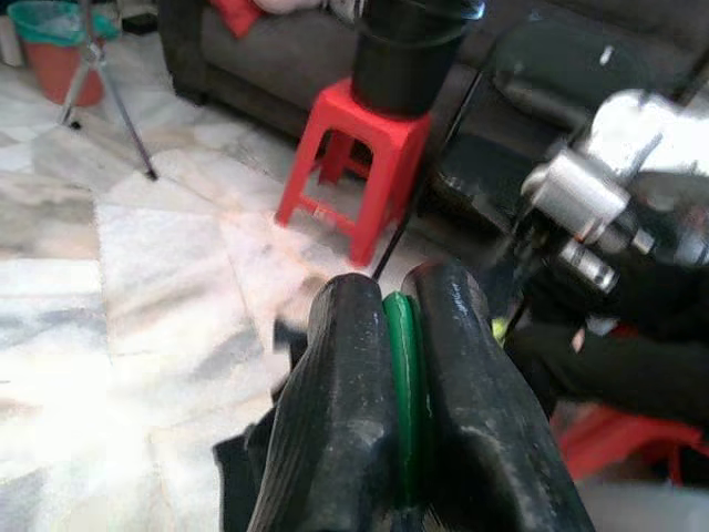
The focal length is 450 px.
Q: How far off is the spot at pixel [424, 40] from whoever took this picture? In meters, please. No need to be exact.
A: 0.99 m
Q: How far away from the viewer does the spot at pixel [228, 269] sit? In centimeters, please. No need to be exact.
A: 120 cm
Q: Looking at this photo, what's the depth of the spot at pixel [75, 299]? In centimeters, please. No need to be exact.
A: 101 cm
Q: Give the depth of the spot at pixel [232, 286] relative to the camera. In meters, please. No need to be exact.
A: 1.16 m
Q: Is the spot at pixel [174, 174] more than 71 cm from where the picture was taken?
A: yes
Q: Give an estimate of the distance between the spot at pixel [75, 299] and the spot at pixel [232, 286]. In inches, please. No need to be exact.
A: 14 in
